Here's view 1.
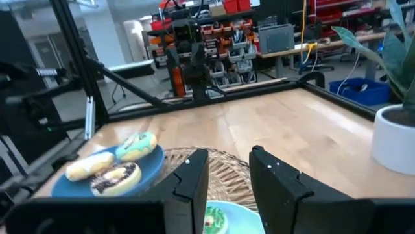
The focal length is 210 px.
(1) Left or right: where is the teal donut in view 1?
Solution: left
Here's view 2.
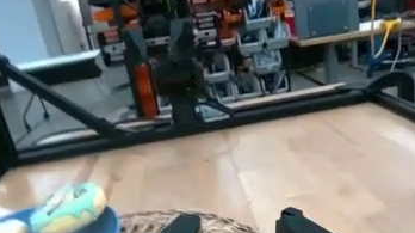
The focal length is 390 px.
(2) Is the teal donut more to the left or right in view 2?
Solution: left
